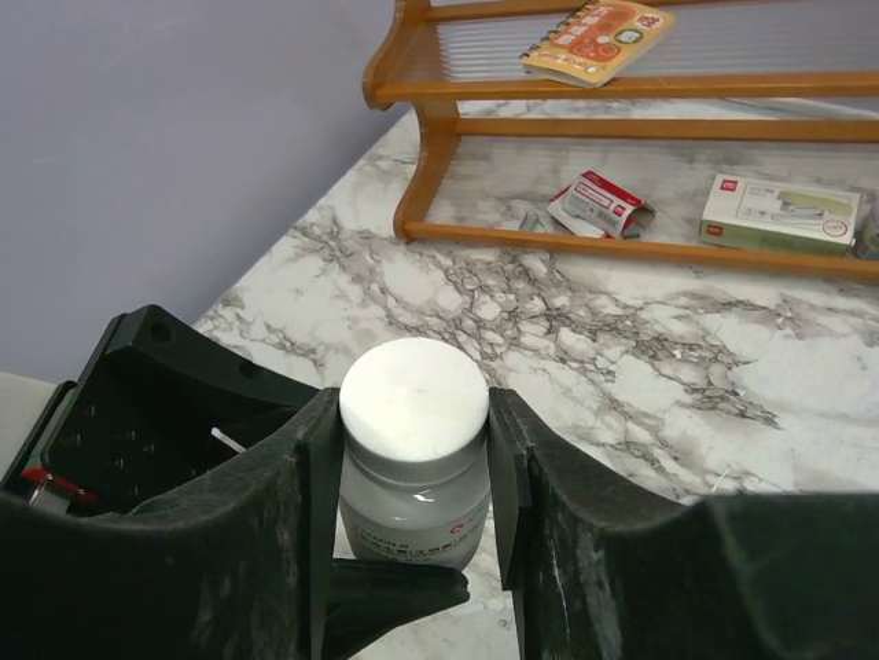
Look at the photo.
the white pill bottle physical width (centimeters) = 3.6
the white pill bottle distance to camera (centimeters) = 13.8
